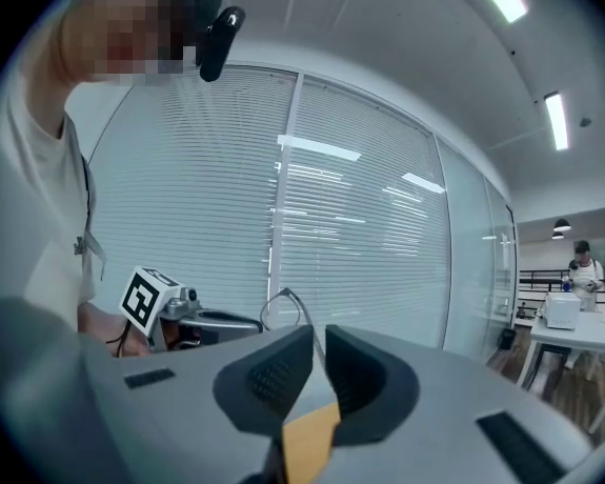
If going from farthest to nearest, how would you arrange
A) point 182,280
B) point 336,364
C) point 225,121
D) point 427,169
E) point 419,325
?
point 427,169 > point 419,325 > point 225,121 > point 182,280 > point 336,364

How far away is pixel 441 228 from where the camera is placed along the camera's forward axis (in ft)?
2.693

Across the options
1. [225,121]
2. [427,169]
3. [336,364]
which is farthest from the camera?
[427,169]

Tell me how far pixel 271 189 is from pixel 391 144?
787 mm

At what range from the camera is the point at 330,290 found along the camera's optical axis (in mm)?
612

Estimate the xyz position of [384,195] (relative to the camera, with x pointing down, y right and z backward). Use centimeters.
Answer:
(-24.1, 41.1, -72.9)

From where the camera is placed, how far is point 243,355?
6.2 cm

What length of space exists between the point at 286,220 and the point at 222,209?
0.245 m

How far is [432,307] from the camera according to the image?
0.740 m

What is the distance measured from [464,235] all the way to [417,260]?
2.108 feet

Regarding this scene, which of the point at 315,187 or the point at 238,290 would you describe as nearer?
the point at 238,290

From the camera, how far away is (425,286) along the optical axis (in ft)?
2.418

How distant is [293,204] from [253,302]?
0.399 metres

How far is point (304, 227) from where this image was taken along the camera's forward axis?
0.616 meters

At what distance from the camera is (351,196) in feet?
2.237

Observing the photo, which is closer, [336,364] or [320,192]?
[336,364]

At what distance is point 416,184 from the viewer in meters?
0.802

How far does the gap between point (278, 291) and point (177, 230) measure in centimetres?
44.4

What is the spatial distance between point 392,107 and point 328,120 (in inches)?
22.50

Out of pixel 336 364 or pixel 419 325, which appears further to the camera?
pixel 419 325

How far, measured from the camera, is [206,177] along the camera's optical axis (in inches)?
22.07

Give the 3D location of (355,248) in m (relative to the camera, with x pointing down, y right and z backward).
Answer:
(0.029, 0.225, -0.656)

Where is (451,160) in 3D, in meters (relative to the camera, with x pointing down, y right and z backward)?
(-0.724, 1.260, -0.949)
